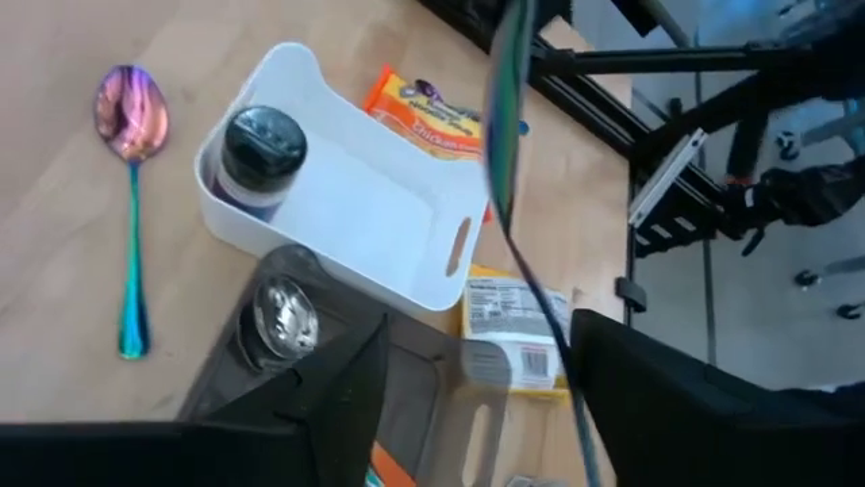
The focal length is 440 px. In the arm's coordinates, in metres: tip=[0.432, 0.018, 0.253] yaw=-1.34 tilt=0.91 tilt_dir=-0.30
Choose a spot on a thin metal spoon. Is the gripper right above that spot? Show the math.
Thin metal spoon: at (130, 110)
Going straight down, the gripper lands at: (256, 394)
Error right in the picture: about -0.116 m
Error up in the picture: about 0.178 m
Picture right, in the arm's axes = (cos(yaw), sin(yaw)) = (cos(-1.34), sin(-1.34)) = (0.229, -0.973)
Picture up, in the arm's axes = (-sin(yaw), cos(yaw)) = (0.973, 0.229)
Move = error right * picture right + error up * picture up = -0.116 * (0.229, -0.973) + 0.178 * (0.973, 0.229) = (0.147, 0.154) m
New position = tip + move = (0.432, 0.018) + (0.147, 0.154) = (0.579, 0.172) m
Length of the move = sqrt(0.147^2 + 0.154^2) = 0.213 m
Lined up (within 0.02 m)? 0.213 >= 0.02, so no
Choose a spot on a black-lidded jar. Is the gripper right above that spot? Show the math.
Black-lidded jar: at (265, 140)
Going straight down, the gripper lands at: (256, 394)
Error right in the picture: about -0.040 m (as if seen from straight overhead; perspective puts the point's pixel right of the landing spot)
Error up in the picture: about 0.124 m
Picture right, in the arm's axes = (cos(yaw), sin(yaw)) = (cos(-1.34), sin(-1.34)) = (0.229, -0.973)
Picture up, in the arm's axes = (-sin(yaw), cos(yaw)) = (0.973, 0.229)
Move = error right * picture right + error up * picture up = -0.040 * (0.229, -0.973) + 0.124 * (0.973, 0.229) = (0.111, 0.067) m
New position = tip + move = (0.432, 0.018) + (0.111, 0.067) = (0.543, 0.085) m
Length of the move = sqrt(0.111^2 + 0.067^2) = 0.130 m
Lined up (within 0.02 m)? 0.130 >= 0.02, so no
